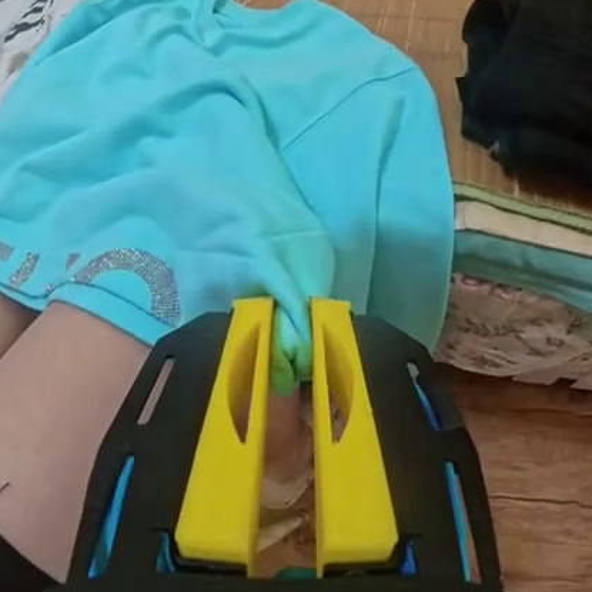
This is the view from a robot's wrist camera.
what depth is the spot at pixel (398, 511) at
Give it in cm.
6.3
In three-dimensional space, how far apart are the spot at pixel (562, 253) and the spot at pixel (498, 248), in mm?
52
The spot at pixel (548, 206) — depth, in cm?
27.6
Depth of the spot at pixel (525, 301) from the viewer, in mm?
326
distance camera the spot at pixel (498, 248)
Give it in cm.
28.7
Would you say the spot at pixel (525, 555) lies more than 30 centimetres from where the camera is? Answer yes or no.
Yes.
